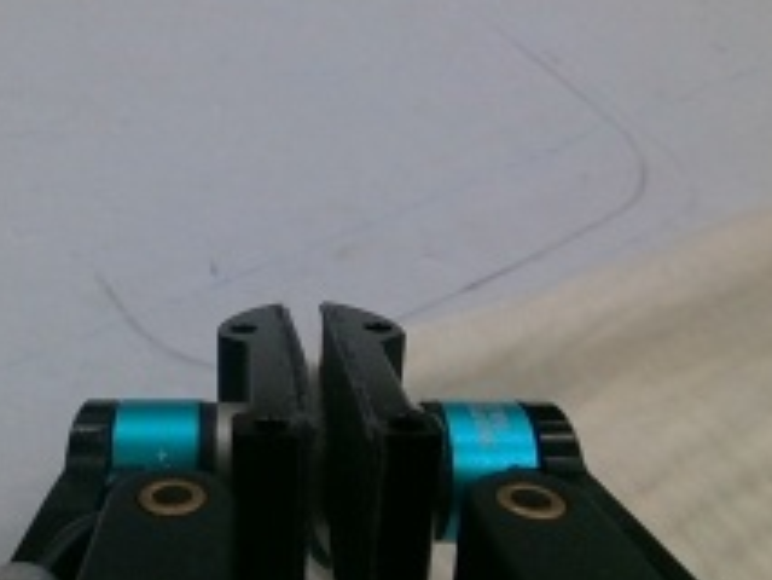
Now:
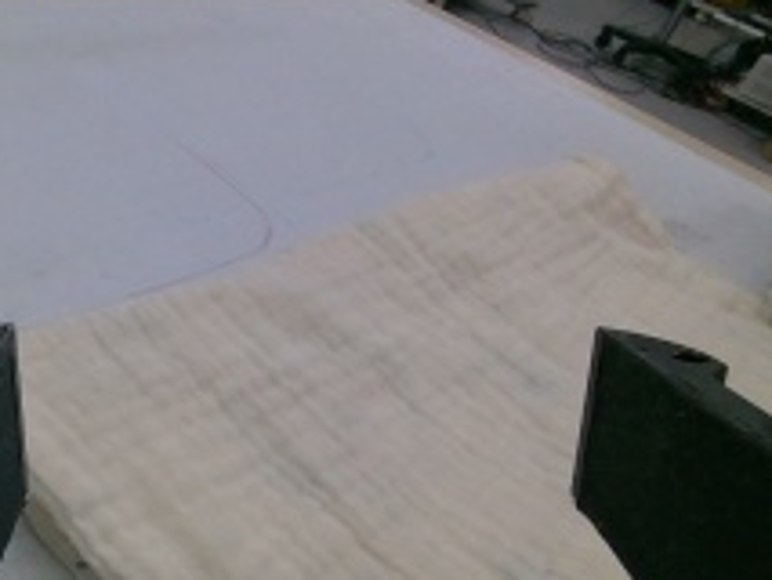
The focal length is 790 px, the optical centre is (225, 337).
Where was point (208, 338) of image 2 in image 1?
[587, 361]
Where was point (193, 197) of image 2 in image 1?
[532, 116]
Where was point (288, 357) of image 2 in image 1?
[702, 387]
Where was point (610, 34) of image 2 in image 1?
out of view
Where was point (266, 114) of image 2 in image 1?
out of view
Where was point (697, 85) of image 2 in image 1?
out of view
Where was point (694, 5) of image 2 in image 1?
out of view
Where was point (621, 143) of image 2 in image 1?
out of view
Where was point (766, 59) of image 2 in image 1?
out of view
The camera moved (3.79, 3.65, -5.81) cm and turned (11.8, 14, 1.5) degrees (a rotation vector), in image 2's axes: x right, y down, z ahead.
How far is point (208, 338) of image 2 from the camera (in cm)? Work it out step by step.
In image 1: (587, 361)
Lens distortion: small
Corrected for the turn = (587, 361) rotated by (-11.8, -14, -1.5) degrees = (381, 513)
Disparity in y = 513 − 338 = 175 px
Pixels from centre = 513 − 337 = 176 px
Depth = (focal length × move down − pixels from centre × move ahead) / disparity = (790 × 3.65 − 176 × (-5.81)) / 175 = (2883.5 − (-1022.56)) / 175 = 3906.06 / 175 = 22.3 cm
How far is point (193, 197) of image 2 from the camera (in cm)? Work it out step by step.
In image 1: (532, 116)
Lens distortion: small
Corrected for the turn = (532, 116) rotated by (-11.8, -14, -1.5) degrees = (315, 288)
Disparity in x = 315 − 193 = 122 px
Pixels from centre = 315 − 225 = 90 px
Depth = (focal length × move right − pixels from centre × move ahead) / disparity = (790 × 3.79 − 90 × (-5.81)) / 122 = (2994.1 − (-522.9)) / 122 = 3517 / 122 = 28.8 cm
